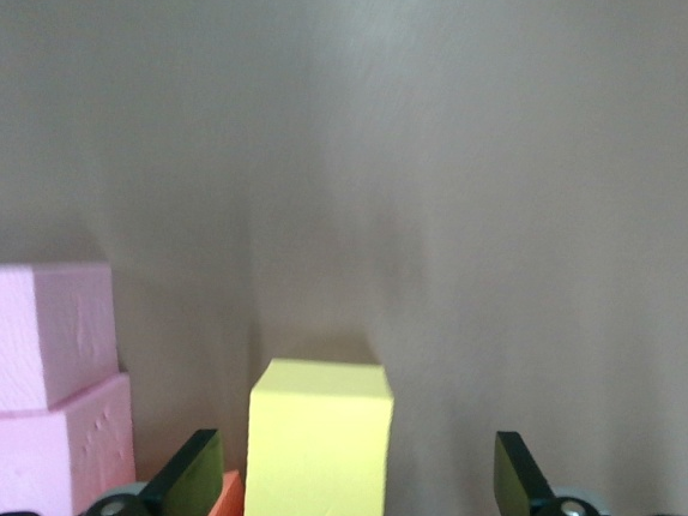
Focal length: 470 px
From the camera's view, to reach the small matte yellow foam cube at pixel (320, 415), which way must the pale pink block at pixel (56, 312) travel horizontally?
Right
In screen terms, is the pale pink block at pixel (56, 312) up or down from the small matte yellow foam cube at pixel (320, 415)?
Up
